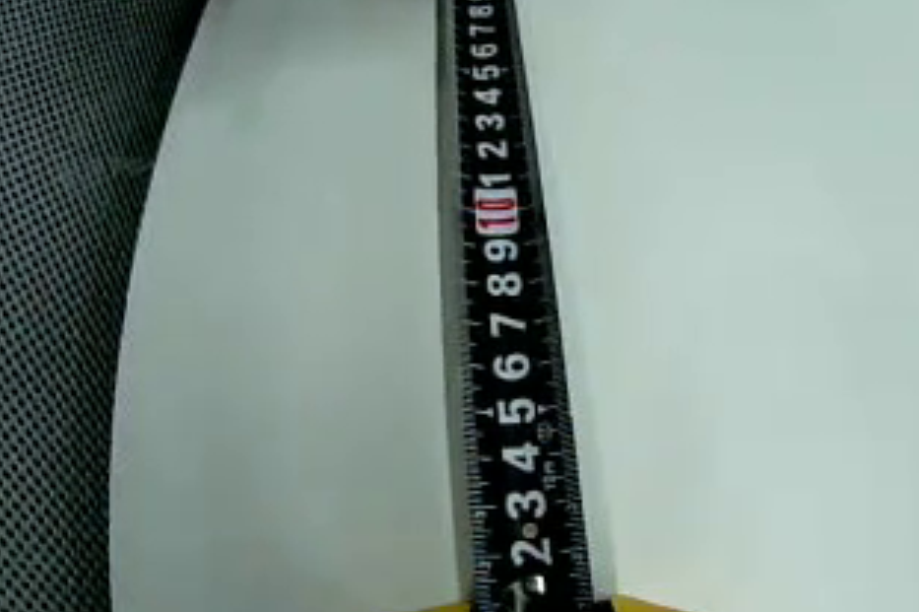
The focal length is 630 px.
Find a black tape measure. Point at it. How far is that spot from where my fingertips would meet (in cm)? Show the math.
Where the fingertips would meet: at (559, 575), depth: about 12.5 cm
Black tape measure: at (530, 583), depth: about 11.0 cm
Forward = object depth - fingertip depth = 11.0 - 12.5 = -1.5 cm
Right of the fingertips: about -0.6 cm
Down from the fingertips: about -0.6 cm
Total distance = sqrt(forward^2 + right^2 + down^2) = sqrt((-1.5)^2 + (-0.6)^2 + (-0.6)^2) = 1.7 cm
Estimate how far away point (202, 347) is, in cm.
15.6
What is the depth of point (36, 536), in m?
0.130
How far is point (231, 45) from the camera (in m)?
0.205
